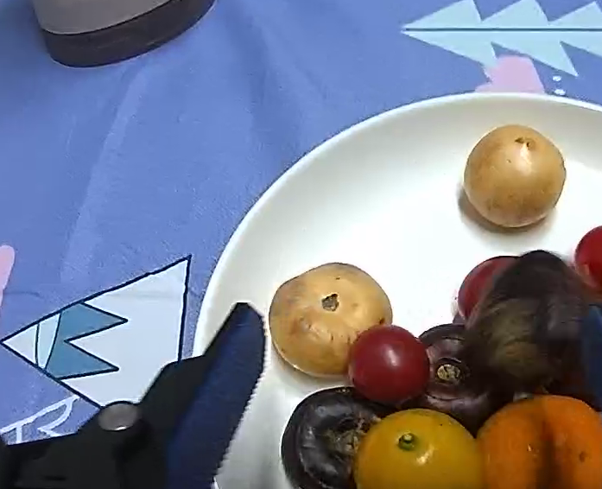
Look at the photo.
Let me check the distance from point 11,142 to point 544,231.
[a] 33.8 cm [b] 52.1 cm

[a] 33.8 cm

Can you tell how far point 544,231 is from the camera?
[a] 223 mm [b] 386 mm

[a] 223 mm

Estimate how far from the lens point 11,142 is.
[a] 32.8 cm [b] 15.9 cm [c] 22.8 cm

[a] 32.8 cm

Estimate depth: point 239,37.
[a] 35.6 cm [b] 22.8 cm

[a] 35.6 cm

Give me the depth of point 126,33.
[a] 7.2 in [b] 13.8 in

[b] 13.8 in

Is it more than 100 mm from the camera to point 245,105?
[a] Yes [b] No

[a] Yes

